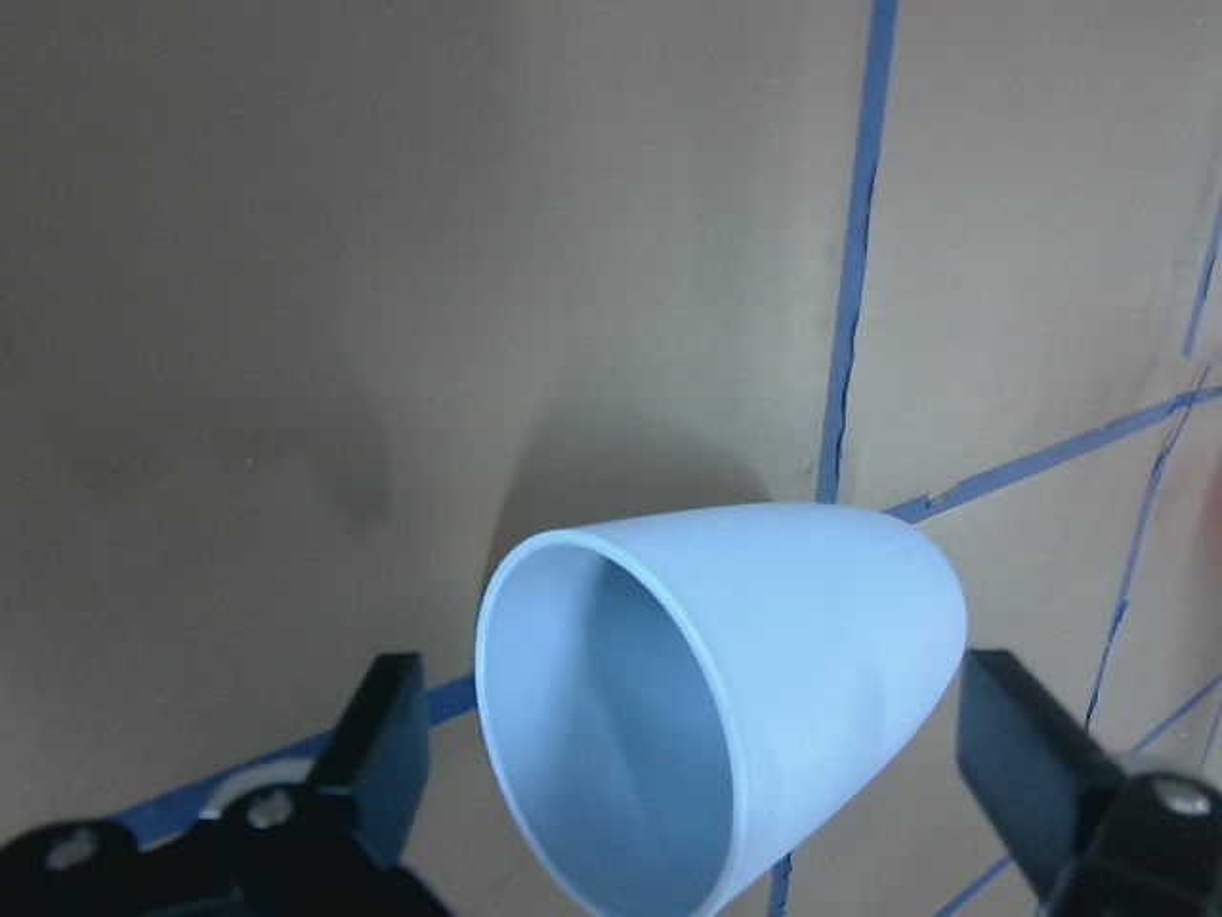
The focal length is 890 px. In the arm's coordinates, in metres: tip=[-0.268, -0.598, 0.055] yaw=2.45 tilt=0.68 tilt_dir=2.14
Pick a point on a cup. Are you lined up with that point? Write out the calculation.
Cup: at (739, 629)
Where the gripper would land if it went straight down: (690, 672)
Offset right in the image ≈ 0.008 m
Offset up in the image ≈ 0.008 m
Image right, in the arm's axes = (cos(yaw), sin(yaw)) = (cos(2.45), sin(2.45)) = (-0.770, 0.638)
Image up, in the arm's axes = (-sin(yaw), cos(yaw)) = (-0.638, -0.770)
Move = offset right × image right + offset up × image up = 0.008 × (-0.770, 0.638) + 0.008 × (-0.638, -0.770) = (-0.011, -0.001) m
Goal = tip + move = (-0.268, -0.598) + (-0.011, -0.001) = (-0.279, -0.599) m
Distance to move = √((-0.011)² + (-0.001)²) = 0.011 m
Lined up (within 0.02 m)? 0.011 < 0.02, so yes
